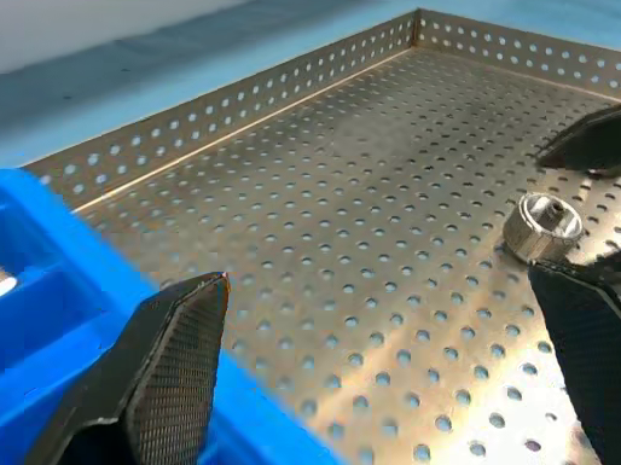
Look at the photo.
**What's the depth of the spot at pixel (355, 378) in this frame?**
Seen from the camera, the spot at pixel (355, 378) lies at a depth of 203 mm.

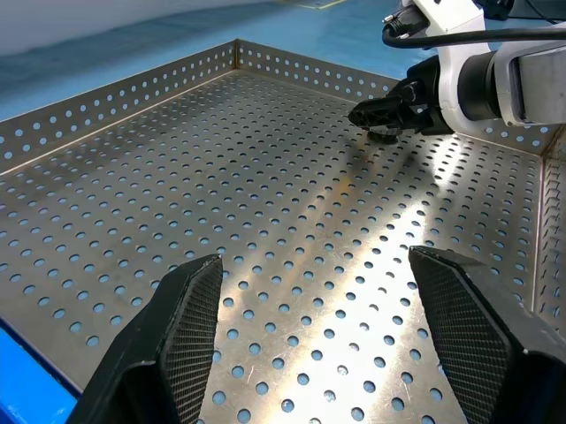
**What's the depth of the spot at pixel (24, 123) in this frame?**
Seen from the camera, the spot at pixel (24, 123) lies at a depth of 288 mm.

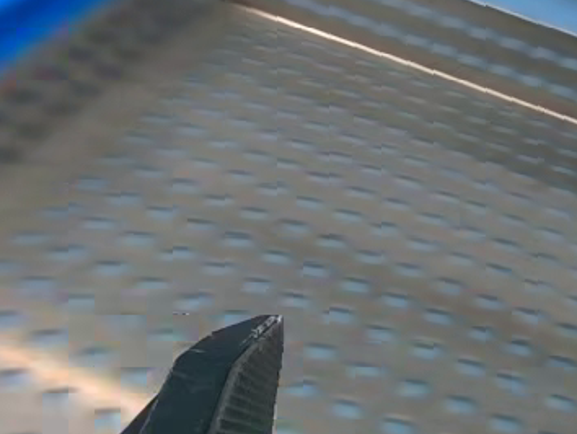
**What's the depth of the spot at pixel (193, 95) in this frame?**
Seen from the camera, the spot at pixel (193, 95) lies at a depth of 319 mm.

